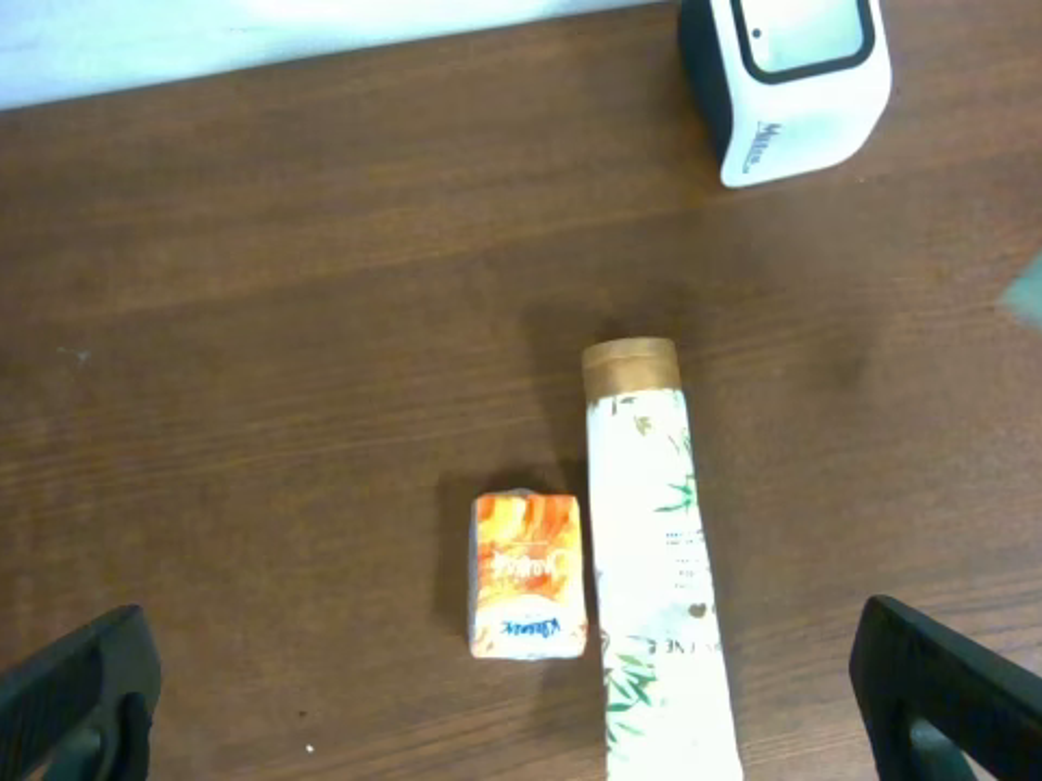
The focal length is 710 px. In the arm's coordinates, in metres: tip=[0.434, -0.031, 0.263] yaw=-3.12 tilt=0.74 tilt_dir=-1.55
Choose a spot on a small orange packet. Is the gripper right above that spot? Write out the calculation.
Small orange packet: at (530, 625)
Going straight down, the gripper lands at: (507, 613)
Gap right in the picture ≈ 0.011 m
Gap up in the picture ≈ -0.005 m
Picture right, in the arm's axes = (cos(yaw), sin(yaw)) = (cos(-3.12), sin(-3.12)) = (-1.000, -0.022)
Picture up, in the arm's axes = (-sin(yaw), cos(yaw)) = (0.022, -1.000)
Move = gap right · picture right + gap up · picture up = 0.011 · (-1.000, -0.022) + (-0.005) · (0.022, -1.000) = (-0.011, 0.005) m
Goal = tip + move = (0.434, -0.031) + (-0.011, 0.005) = (0.423, -0.026) m
Distance to move = √((-0.011)² + 0.005²) = 0.012 m
Lined up (within 0.02 m)? 0.012 < 0.02, so yes
